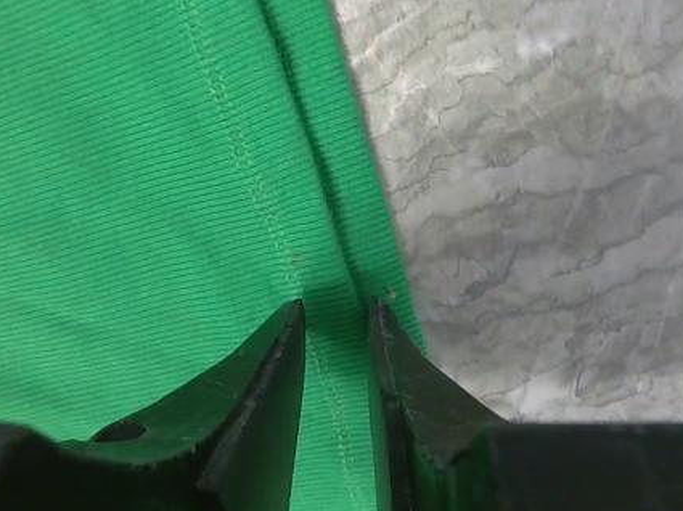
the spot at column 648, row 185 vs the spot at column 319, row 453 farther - The spot at column 319, row 453
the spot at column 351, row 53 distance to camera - 13.5 centimeters
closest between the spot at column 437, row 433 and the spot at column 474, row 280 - The spot at column 437, row 433
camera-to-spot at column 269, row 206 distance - 15.2 centimeters
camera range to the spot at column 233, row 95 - 14.2 centimeters
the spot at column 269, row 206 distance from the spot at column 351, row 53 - 4.1 centimeters
